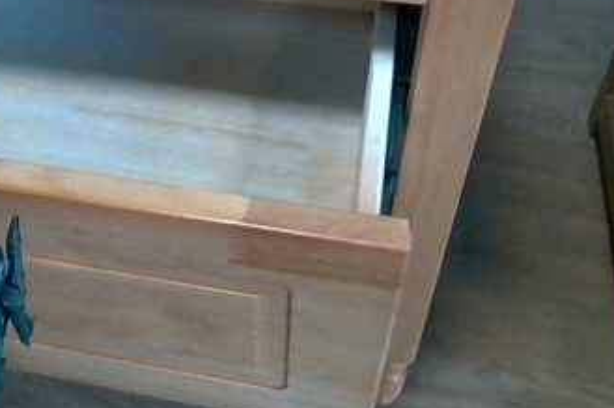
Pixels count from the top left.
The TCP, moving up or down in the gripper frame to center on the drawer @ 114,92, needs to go 159 millimetres down.
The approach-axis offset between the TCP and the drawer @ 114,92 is 326 millimetres.
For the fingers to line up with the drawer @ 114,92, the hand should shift 89 millimetres to the left.
